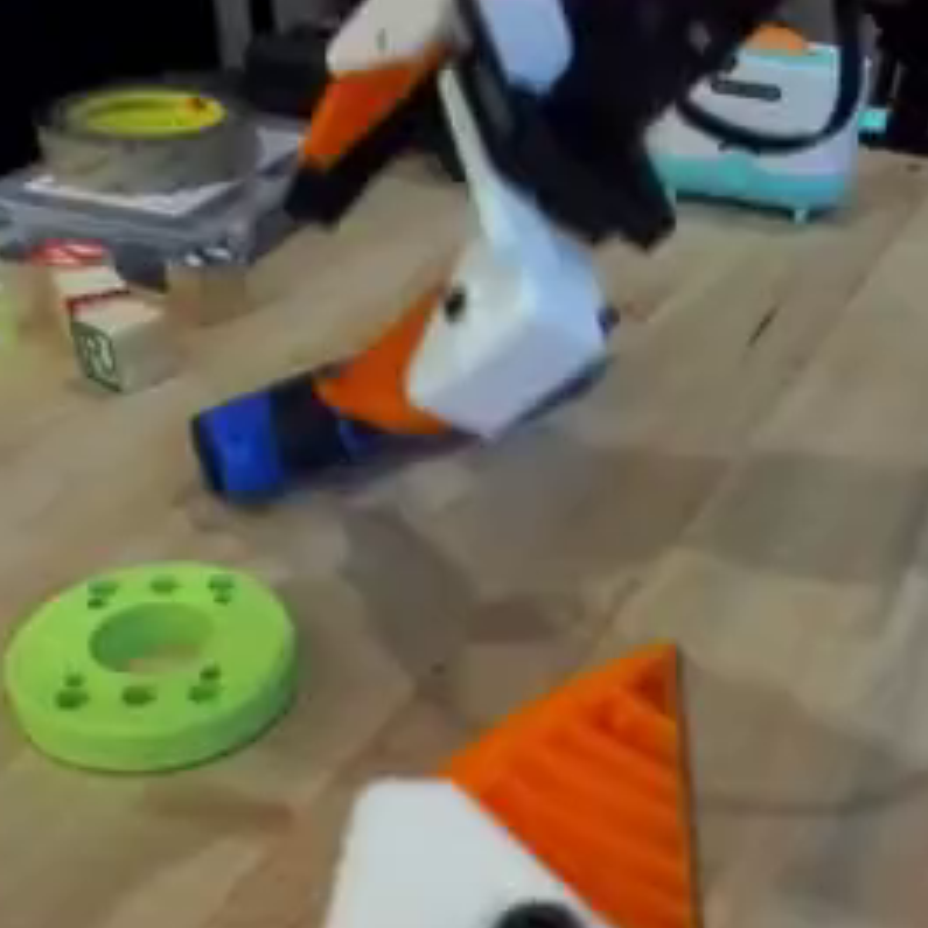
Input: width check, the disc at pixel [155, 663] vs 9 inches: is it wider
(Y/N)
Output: N
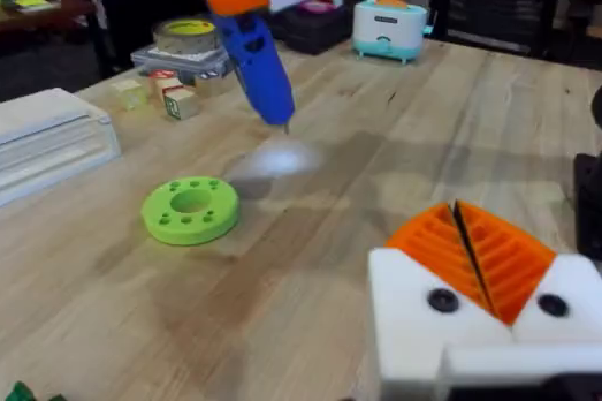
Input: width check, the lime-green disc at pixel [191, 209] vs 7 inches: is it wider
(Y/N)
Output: N
